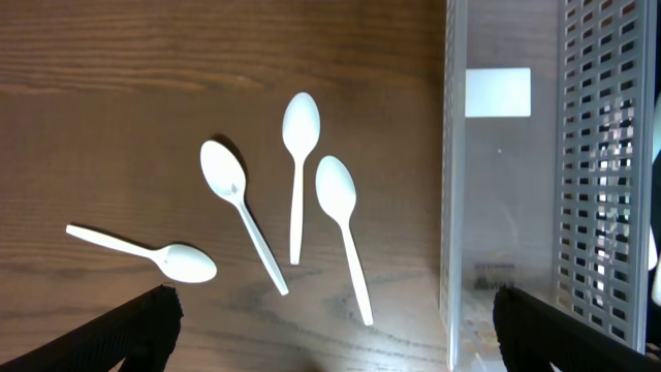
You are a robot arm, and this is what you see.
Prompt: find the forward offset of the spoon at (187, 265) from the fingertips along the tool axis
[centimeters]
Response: Still 20.0 cm.

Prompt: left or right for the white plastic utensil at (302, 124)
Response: Left, as far as I can tell.

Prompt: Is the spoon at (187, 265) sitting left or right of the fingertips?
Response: left

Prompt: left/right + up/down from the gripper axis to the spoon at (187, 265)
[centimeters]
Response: You'd move 14.8 cm to the left and 15.0 cm down.

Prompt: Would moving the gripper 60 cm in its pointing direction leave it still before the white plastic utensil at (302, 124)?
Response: no

